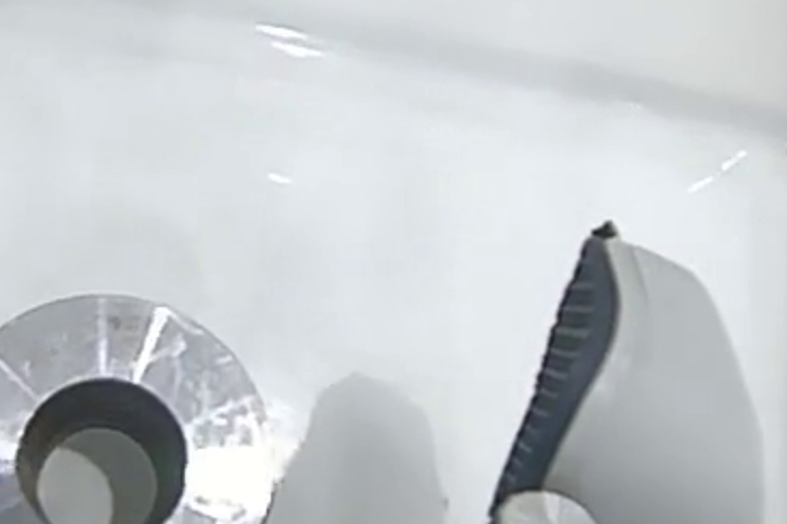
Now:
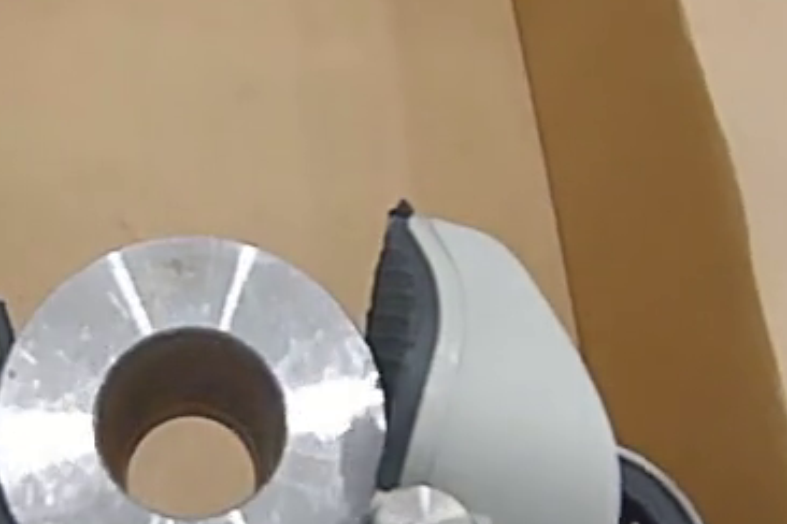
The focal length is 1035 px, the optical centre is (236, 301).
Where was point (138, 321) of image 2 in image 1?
moved
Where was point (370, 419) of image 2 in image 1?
moved
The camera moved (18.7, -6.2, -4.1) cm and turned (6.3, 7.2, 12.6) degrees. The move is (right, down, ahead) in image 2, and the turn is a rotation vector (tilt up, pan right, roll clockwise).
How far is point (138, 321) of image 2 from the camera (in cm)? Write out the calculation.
Match in image 1: it moved, so can't triangulate
Depth ≈ 11.3 cm
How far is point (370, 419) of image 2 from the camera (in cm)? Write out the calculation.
Match in image 1: it moved, so can't triangulate
Depth ≈ 11.0 cm
